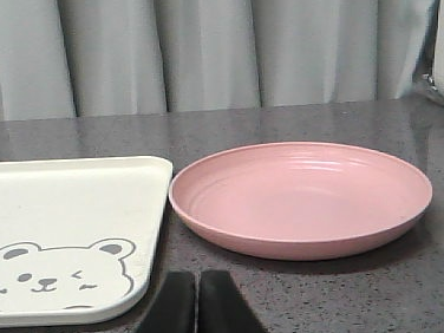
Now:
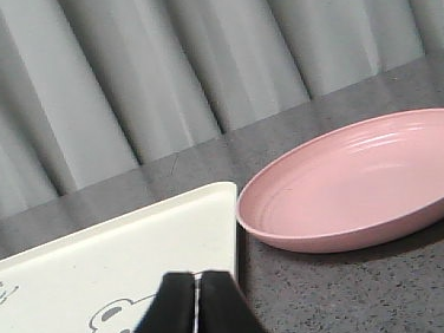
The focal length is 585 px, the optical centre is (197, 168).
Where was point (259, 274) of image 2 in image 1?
[175, 257]
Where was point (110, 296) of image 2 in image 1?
[18, 236]
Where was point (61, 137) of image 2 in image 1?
[5, 63]
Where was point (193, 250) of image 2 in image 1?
[114, 216]
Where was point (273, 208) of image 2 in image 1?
[204, 198]
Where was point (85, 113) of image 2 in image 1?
[37, 47]
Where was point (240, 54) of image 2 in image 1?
[208, 41]
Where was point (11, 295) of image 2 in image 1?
out of view
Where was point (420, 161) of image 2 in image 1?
[352, 195]
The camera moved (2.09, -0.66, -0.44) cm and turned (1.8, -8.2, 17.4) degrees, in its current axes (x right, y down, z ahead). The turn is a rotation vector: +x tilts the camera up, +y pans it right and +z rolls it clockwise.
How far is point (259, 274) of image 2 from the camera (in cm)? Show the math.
In image 1: (175, 257)
Lens distortion: small
With the camera's turn undone = (175, 257) rotated by (-1.8, 8.2, -17.4) degrees = (289, 266)
Disparity in x = 289 - 259 = 30 px
Pixels from centre = 289 - 197 = 92 px
Depth = (focal length × move right - pixels from centre × move ahead) / disparity = (585 × 2.09 - 92 × (-0.44)) / 30 = (1222.65 - (-40.48)) / 30 = 1263.13 / 30 = 42.1 cm
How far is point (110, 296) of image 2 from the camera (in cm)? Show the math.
In image 1: (18, 236)
Lens distortion: small
With the camera's turn undone = (18, 236) rotated by (-1.8, 8.2, -17.4) degrees = (135, 289)
Disparity in x = 135 - 110 = 25 px
Pixels from centre = 135 - 197 = -62 px
Depth = (focal length × move right - pixels from centre × move ahead) / disparity = (585 × 2.09 - (-62) × (-0.44)) / 25 = (1222.65 - 27.28) / 25 = 1195.37 / 25 = 47.8 cm
